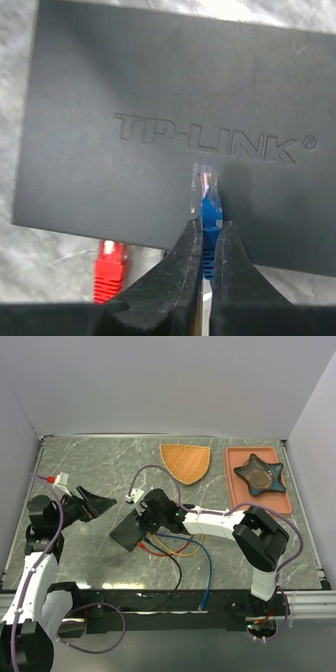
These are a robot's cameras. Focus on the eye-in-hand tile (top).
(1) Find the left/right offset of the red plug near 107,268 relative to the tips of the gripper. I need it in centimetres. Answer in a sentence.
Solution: In the left-right direction, the red plug near 107,268 is displaced from the claw by 4.8 cm left.
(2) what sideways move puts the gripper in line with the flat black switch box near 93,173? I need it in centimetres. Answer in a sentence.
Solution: Compared with the fingertips, the flat black switch box near 93,173 sits off to the side by 5.1 cm left.
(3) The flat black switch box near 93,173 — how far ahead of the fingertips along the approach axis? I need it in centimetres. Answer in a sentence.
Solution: Looking down the gripper's axis, the fingertips are behind the flat black switch box near 93,173 by 3.3 cm.
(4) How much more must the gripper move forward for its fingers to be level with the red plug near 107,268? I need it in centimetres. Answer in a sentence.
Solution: Only counting the approach direction, the red plug near 107,268 is forward of the fingertip plane by 0.6 cm.
